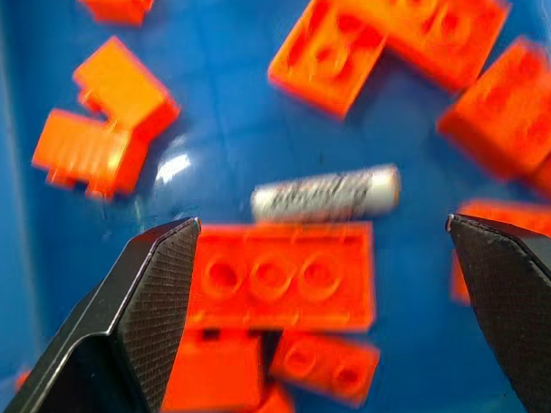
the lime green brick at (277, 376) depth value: Lime green brick not found.
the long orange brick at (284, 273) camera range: 114mm.
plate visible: N.
